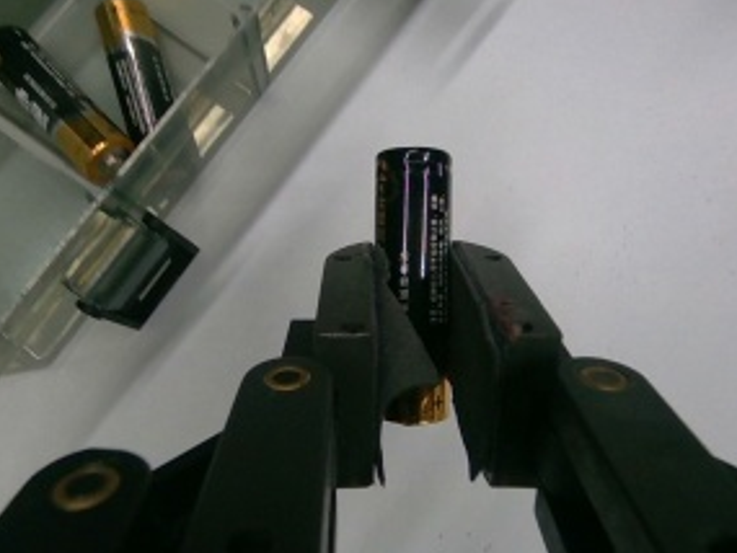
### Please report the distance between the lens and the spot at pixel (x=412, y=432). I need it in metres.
The camera is 0.155 m from the spot at pixel (x=412, y=432).

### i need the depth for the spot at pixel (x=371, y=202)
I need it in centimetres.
The depth is 16.0 cm.

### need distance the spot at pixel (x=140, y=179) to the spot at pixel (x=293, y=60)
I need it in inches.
I'd say 2.6 in.

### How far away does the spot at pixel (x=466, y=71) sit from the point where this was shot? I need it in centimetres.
The depth is 16.6 cm.

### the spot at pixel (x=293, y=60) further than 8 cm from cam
yes

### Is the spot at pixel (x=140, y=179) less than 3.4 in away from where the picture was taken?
no

